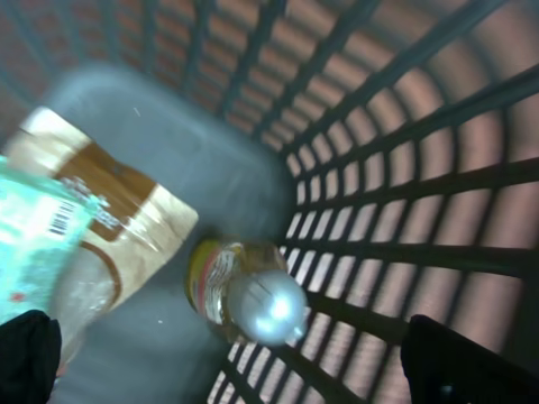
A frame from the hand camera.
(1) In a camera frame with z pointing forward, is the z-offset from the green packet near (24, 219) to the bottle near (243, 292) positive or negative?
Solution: negative
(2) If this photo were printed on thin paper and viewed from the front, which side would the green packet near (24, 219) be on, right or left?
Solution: left
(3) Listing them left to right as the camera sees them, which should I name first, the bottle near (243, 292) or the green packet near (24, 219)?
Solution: the green packet
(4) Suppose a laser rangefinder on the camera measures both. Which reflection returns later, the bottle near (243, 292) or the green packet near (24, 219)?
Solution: the green packet
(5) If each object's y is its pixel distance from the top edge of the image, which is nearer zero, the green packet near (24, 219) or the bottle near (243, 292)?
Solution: the green packet
